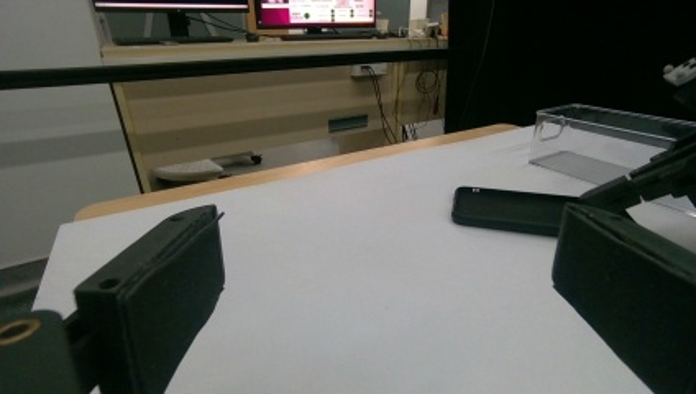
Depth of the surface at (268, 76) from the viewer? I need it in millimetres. 1423 millimetres
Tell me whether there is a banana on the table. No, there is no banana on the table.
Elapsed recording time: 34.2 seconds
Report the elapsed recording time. 34.2 seconds
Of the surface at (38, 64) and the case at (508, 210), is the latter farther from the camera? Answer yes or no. no
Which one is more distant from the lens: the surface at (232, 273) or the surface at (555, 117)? the surface at (555, 117)
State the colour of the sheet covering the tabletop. White
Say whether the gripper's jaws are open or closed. The gripper's jaws are open.
